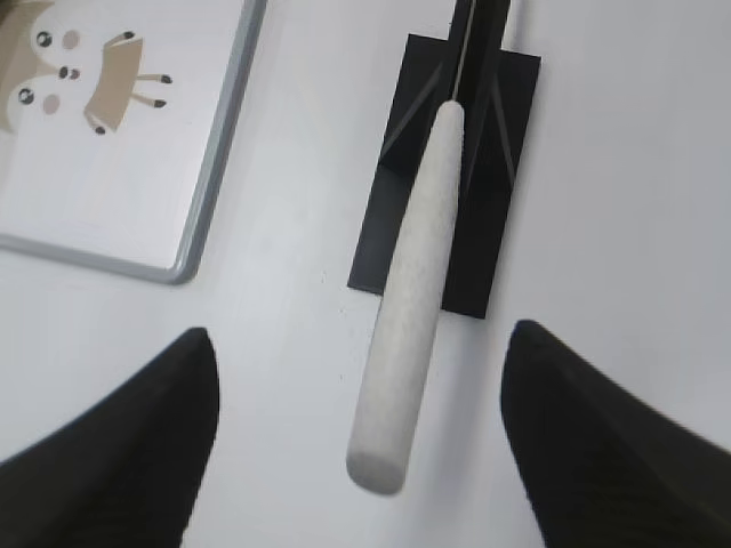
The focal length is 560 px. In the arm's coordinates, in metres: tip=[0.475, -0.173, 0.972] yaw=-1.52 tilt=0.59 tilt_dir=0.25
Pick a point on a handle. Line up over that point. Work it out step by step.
Handle: pixel (392, 391)
Going straight down, the gripper lands at: (379, 361)
Offset right in the image ≈ 0.004 m
Offset up in the image ≈ -0.008 m
Image right, in the arm's axes = (cos(yaw), sin(yaw)) = (cos(-1.52), sin(-1.52)) = (0.051, -0.999)
Image up, in the arm's axes = (-sin(yaw), cos(yaw)) = (0.999, 0.051)
Move = offset right * image right + offset up * image up = 0.004 * (0.051, -0.999) + (-0.008) * (0.999, 0.051) = (-0.008, -0.004) m
Target = tip + move = (0.475, -0.173) + (-0.008, -0.004) = (0.467, -0.177) m
Distance to move = sqrt((-0.008)^2 + (-0.004)^2) = 0.009 m
Lined up to begin with (within 0.02 m)? 0.009 < 0.02, so yes
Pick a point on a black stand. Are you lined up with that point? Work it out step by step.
Black stand: pixel (486, 193)
Going straight down, the gripper lands at: (379, 361)
Offset right in the image ≈ 0.048 m
Offset up in the image ≈ 0.087 m
Image right, in the arm's axes = (cos(yaw), sin(yaw)) = (cos(-1.52), sin(-1.52)) = (0.051, -0.999)
Image up, in the arm's axes = (-sin(yaw), cos(yaw)) = (0.999, 0.051)
Move = offset right * image right + offset up * image up = 0.048 * (0.051, -0.999) + 0.087 * (0.999, 0.051) = (0.089, -0.044) m
Target = tip + move = (0.475, -0.173) + (0.089, -0.044) = (0.564, -0.217) m
Distance to move = sqrt(0.089^2 + (-0.044)^2) = 0.099 m
Lined up (within 0.02 m)? 0.099 >= 0.02, so no
